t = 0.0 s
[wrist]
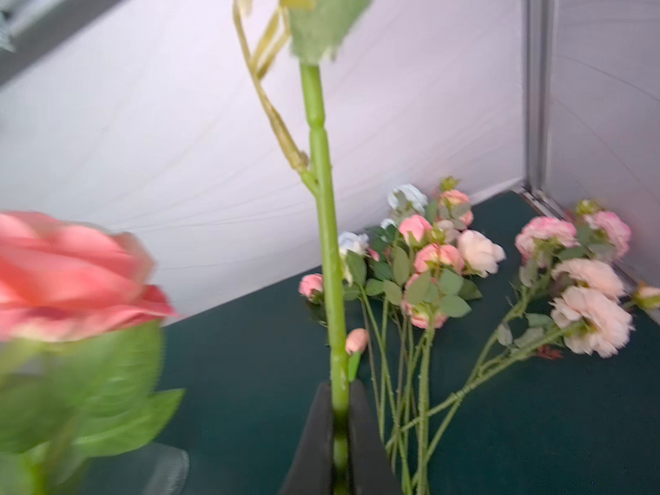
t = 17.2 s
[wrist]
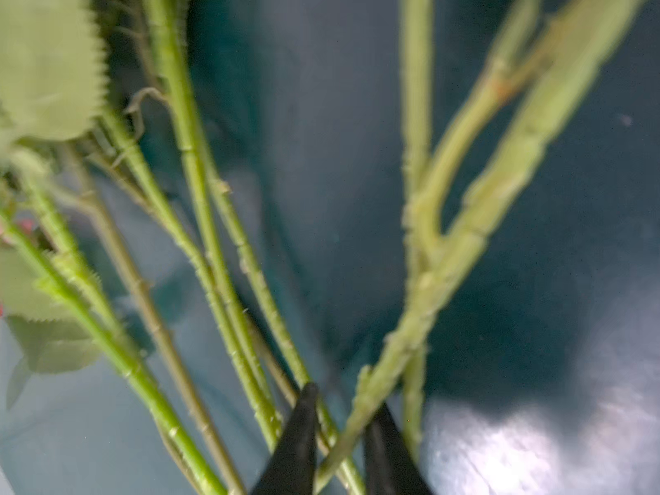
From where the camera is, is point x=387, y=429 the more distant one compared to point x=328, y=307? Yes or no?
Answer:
No
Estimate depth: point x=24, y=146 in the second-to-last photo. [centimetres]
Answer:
48.4 cm
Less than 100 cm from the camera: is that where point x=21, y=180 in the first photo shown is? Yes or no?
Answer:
Yes
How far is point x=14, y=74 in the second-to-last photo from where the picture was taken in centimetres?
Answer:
41.9 cm
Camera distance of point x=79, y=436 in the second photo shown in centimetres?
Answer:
30.0 cm
